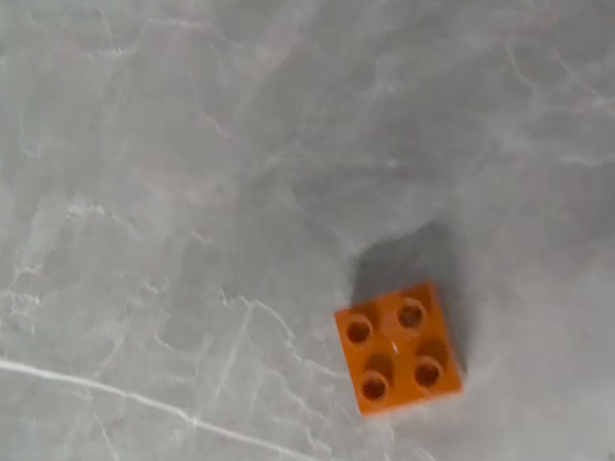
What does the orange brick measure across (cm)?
3.1 cm
